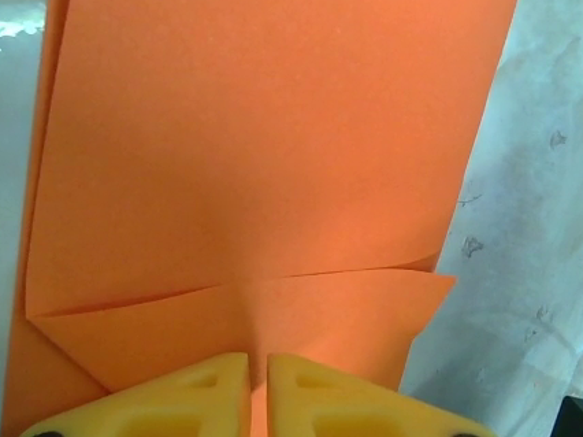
Could you estimate how much farther pixel (513, 51) is from the camera than pixel (408, 165)? Reply in plain English.
Answer:
The difference in camera distance, pixel (513, 51) minus pixel (408, 165), is 0.9 in.
Could you estimate how much farther pixel (401, 356) is from the camera than pixel (163, 355)? Reply in plain English.
Answer:
The difference in camera distance, pixel (401, 356) minus pixel (163, 355), is 2.2 in.
Could you estimate how much farther pixel (501, 239) is from the camera than pixel (230, 170)? Reply in plain English.
Answer:
The difference in camera distance, pixel (501, 239) minus pixel (230, 170), is 3.3 in.
What distance separates pixel (407, 86) from the camera? Reply in plain English.
Answer:
Measured from the camera, pixel (407, 86) is 4.2 in away.
What's the 3D distance pixel (401, 356) to pixel (408, 165)? Reply in plain English.
Answer:
The actual distance between pixel (401, 356) and pixel (408, 165) is close to 2.0 in.
